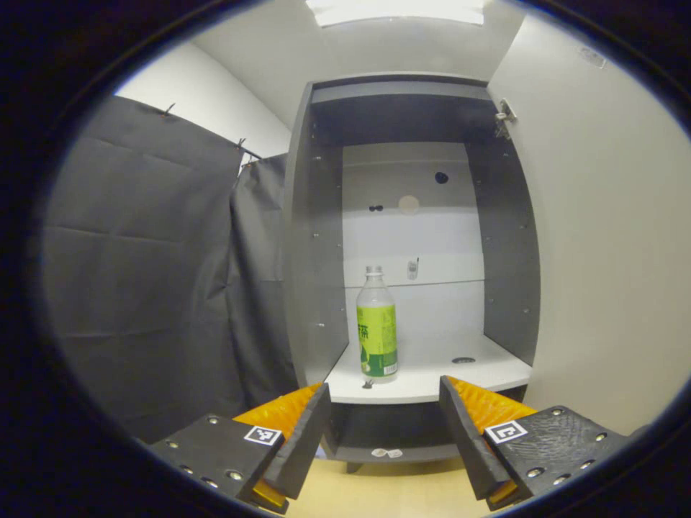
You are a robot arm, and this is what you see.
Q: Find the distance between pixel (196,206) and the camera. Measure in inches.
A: 35.1 in
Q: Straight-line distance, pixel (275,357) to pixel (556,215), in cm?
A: 108.4 cm
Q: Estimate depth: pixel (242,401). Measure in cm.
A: 82.3 cm
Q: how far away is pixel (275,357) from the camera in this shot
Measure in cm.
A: 91.1 cm
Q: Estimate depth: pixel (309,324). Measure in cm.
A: 33.3 cm
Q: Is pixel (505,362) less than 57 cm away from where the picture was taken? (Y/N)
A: Y
